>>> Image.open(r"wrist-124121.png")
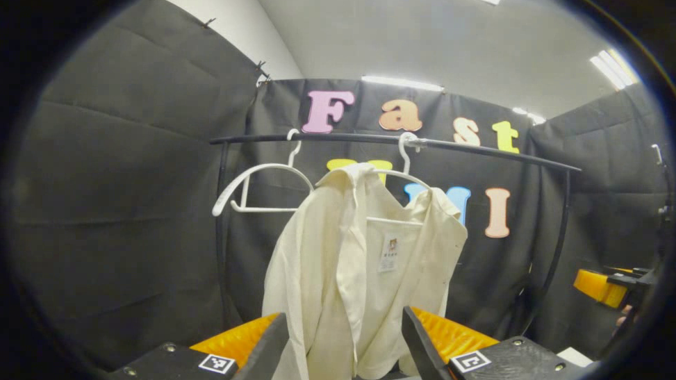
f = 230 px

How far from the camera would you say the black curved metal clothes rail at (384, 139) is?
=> approx. 45.4 centimeters
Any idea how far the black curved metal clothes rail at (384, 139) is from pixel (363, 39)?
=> approx. 225.5 centimeters
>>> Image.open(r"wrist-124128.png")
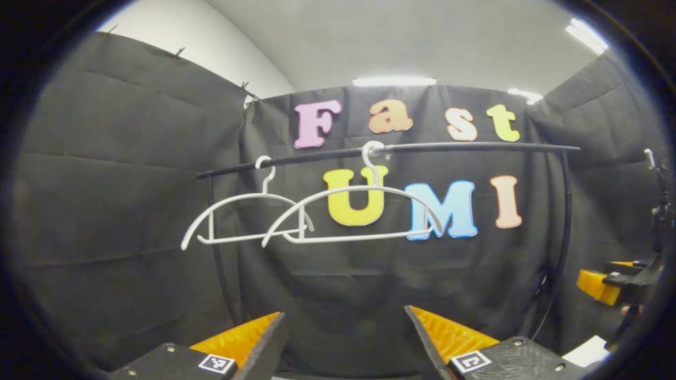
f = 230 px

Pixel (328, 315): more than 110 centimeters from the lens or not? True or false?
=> false
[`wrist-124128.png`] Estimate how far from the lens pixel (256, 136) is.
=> approx. 119.8 centimeters
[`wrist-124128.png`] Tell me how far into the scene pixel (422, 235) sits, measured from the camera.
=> approx. 88.1 centimeters
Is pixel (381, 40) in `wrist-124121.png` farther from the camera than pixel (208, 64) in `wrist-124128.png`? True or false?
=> true
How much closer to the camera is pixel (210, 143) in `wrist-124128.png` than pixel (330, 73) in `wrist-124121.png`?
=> 146.4 centimeters
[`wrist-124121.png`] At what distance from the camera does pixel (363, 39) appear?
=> approx. 186.7 centimeters
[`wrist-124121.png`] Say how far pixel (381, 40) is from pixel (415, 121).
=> approx. 163.4 centimeters
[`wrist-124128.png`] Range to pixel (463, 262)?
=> approx. 82.4 centimeters
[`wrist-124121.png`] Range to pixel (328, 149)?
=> approx. 112.9 centimeters
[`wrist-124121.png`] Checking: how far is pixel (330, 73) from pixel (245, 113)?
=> approx. 188.4 centimeters
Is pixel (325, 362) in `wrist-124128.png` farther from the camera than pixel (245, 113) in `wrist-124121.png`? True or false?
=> false
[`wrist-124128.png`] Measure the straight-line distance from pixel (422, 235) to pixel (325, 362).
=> approx. 92.1 centimeters
